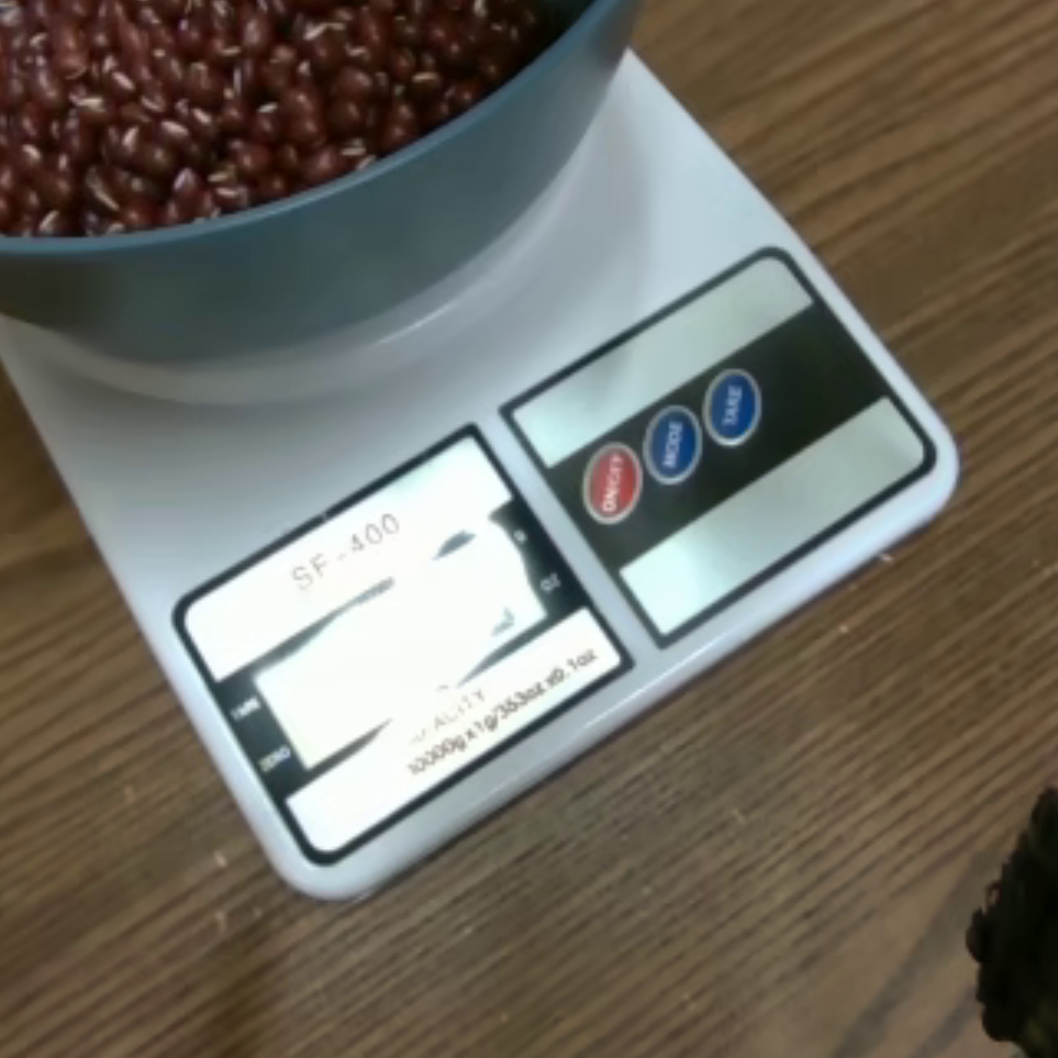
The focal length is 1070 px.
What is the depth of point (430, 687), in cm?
19.6
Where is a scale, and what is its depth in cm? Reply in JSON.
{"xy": [453, 522], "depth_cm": 20.4}
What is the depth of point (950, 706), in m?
0.206
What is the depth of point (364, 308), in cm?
17.6
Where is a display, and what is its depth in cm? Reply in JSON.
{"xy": [393, 641], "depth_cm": 19.8}
